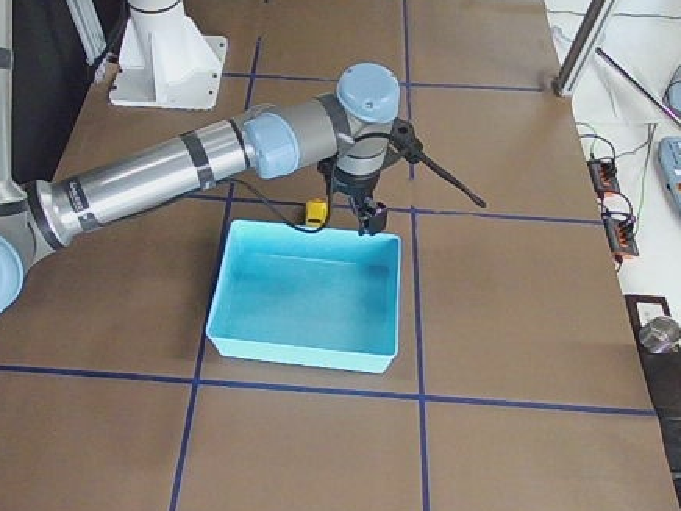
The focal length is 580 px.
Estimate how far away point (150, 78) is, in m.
1.44
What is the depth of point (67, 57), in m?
1.52
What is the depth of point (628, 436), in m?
0.97
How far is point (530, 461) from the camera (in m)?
0.95
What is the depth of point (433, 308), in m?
1.11
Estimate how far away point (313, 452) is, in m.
0.95
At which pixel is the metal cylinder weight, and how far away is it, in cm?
(663, 333), 109.2 cm
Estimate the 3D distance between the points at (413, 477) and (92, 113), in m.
1.07
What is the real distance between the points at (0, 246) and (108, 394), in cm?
51.8
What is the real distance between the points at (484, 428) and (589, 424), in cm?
17.9
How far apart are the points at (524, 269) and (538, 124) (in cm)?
42.3
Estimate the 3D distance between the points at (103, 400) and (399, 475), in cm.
51.7
